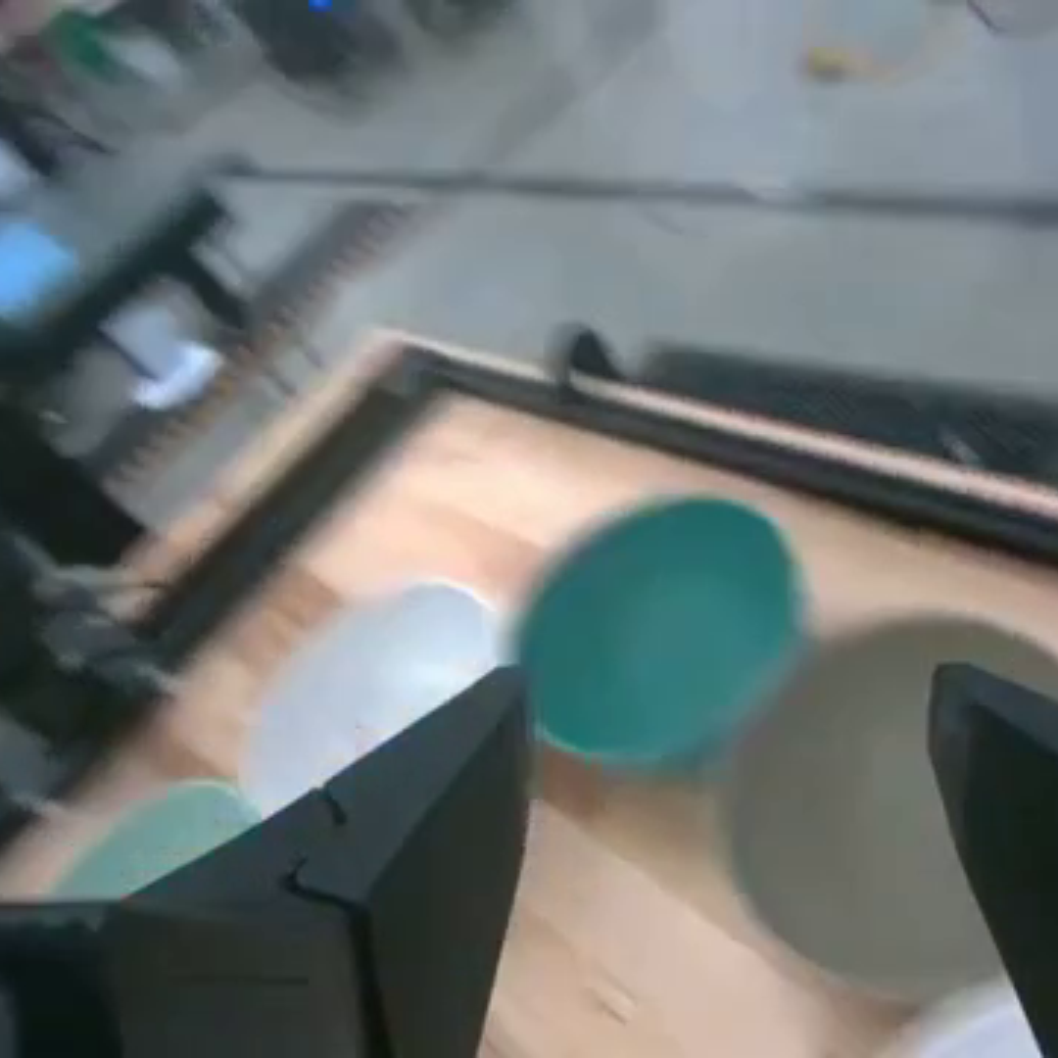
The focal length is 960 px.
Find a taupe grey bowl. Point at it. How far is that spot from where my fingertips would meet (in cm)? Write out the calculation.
Where the fingertips would meet: at (731, 695), depth ≈ 10.9 cm
Taupe grey bowl: at (844, 853), depth ≈ 38.3 cm
Ahead = object depth − fingertip depth = 38.3 − 10.9 = 27.4 cm
Right of the fingertips ≈ 7.2 cm
Down from the fingertips ≈ 11.0 cm
Distance = √(ahead² + right² + down²) = √(27.4² + 7.2² + 11.0²) = 30.4 cm
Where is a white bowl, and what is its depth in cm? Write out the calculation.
Position in the image: (407, 648)
Opposite edges: (245, 755), (477, 601)
Apparent span = √((477 − 245)² + (755 − 601)²) = 278 px
Physical span ≈ 16.3 cm
Depth = focal length × physical span / apparent span = 960 × 16.3 / 278 = 56.3 cm
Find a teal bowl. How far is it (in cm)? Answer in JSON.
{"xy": [659, 627], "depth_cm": 50.9}
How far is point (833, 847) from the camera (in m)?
0.385
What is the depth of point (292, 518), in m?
0.741
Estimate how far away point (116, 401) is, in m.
3.230
